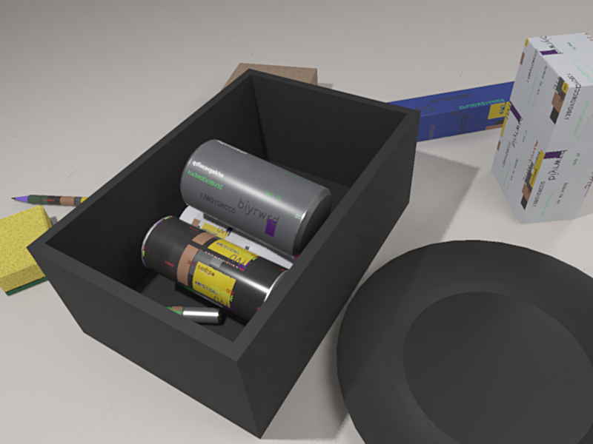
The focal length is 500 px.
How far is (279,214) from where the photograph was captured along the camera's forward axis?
1.328 feet

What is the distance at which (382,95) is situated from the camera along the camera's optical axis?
72.2 cm

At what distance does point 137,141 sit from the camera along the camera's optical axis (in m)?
0.68

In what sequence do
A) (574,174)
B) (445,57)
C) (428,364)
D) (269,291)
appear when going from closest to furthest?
1. (269,291)
2. (428,364)
3. (574,174)
4. (445,57)

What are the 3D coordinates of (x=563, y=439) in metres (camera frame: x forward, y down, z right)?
(0.371, 0.161, 0.197)

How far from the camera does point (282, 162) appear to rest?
2.027 feet

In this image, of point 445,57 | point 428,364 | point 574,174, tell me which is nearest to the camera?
point 428,364

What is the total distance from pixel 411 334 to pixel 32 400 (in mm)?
328

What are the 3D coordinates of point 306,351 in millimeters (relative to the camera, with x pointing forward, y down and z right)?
(418, 108, 8)

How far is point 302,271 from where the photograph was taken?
1.151 ft

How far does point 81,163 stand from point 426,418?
0.52 m

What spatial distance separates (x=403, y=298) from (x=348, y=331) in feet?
0.21

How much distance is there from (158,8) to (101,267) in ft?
2.38

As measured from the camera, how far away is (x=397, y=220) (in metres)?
0.54

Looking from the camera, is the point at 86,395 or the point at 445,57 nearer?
the point at 86,395

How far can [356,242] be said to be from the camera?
1.435 feet

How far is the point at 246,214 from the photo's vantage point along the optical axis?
417 mm

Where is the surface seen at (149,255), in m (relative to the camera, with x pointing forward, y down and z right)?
(0.438, 0.029, -0.128)

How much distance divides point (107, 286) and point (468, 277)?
31.9 cm

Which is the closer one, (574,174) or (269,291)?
(269,291)

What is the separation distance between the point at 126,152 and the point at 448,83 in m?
0.46

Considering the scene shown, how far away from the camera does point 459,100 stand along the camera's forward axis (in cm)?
63.0
